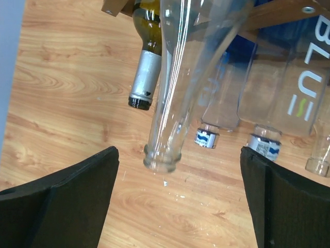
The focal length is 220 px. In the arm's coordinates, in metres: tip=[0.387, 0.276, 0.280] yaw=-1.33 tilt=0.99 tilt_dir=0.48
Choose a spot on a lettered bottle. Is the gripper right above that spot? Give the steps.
Lettered bottle: at (301, 77)
Spot straight below the gripper: (234, 145)
Error right in the image ~ 0.087 m
Error up in the image ~ 0.065 m
Image right, in the arm's axes = (cos(yaw), sin(yaw)) = (cos(-1.33), sin(-1.33)) = (0.238, -0.971)
Image up, in the arm's axes = (-sin(yaw), cos(yaw)) = (0.971, 0.238)
Move = error right * image right + error up * image up = 0.087 * (0.238, -0.971) + 0.065 * (0.971, 0.238) = (0.084, -0.069) m
Goal = tip + move = (0.387, 0.276) + (0.084, -0.069) = (0.471, 0.207) m
Length of the move = sqrt(0.084**2 + (-0.069)**2) = 0.109 m
Lined up (within 0.02 m)? 0.109 >= 0.02, so no
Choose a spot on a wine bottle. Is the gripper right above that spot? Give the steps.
Wine bottle: at (145, 77)
Spot straight below the gripper: (234, 145)
Error right in the image ~ -0.078 m
Error up in the image ~ 0.082 m
Image right, in the arm's axes = (cos(yaw), sin(yaw)) = (cos(-1.33), sin(-1.33)) = (0.238, -0.971)
Image up, in the arm's axes = (-sin(yaw), cos(yaw)) = (0.971, 0.238)
Move = error right * image right + error up * image up = -0.078 * (0.238, -0.971) + 0.082 * (0.971, 0.238) = (0.061, 0.095) m
Goal = tip + move = (0.387, 0.276) + (0.061, 0.095) = (0.448, 0.371) m
Length of the move = sqrt(0.061**2 + 0.095**2) = 0.113 m
Lined up (within 0.02 m)? 0.113 >= 0.02, so no
